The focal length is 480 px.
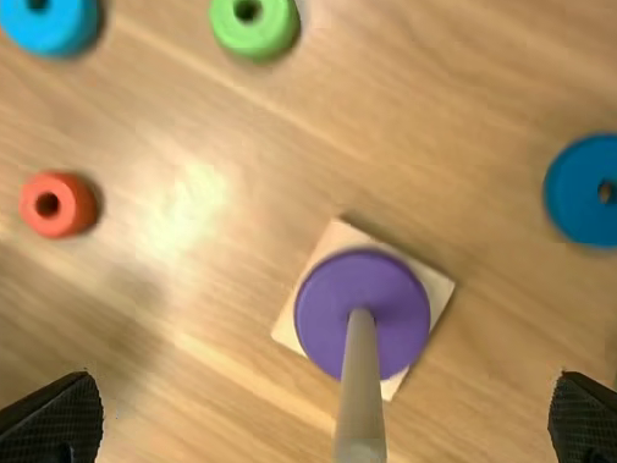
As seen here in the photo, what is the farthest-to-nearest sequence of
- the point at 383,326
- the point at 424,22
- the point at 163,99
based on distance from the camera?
the point at 163,99 → the point at 424,22 → the point at 383,326

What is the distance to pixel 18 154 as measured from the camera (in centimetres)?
32.3

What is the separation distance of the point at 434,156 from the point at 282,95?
102 mm

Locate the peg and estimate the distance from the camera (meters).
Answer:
[362, 401], 0.160 meters

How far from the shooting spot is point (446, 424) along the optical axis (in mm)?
304

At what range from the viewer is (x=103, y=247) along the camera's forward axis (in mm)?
321

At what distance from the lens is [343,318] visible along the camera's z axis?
10.42 inches

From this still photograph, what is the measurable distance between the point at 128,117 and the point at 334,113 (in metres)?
0.134

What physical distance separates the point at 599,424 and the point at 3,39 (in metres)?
0.383

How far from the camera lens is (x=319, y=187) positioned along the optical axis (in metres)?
0.301

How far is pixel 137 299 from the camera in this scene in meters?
0.322

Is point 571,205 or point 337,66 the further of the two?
point 337,66

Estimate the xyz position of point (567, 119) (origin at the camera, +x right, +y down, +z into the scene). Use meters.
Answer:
(0.156, -0.068, 0.279)

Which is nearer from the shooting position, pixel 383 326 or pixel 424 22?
pixel 383 326

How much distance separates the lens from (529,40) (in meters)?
0.278

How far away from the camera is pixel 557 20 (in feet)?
0.901

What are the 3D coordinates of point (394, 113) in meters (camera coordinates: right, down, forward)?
(0.053, -0.073, 0.291)

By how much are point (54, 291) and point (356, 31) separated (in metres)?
0.264
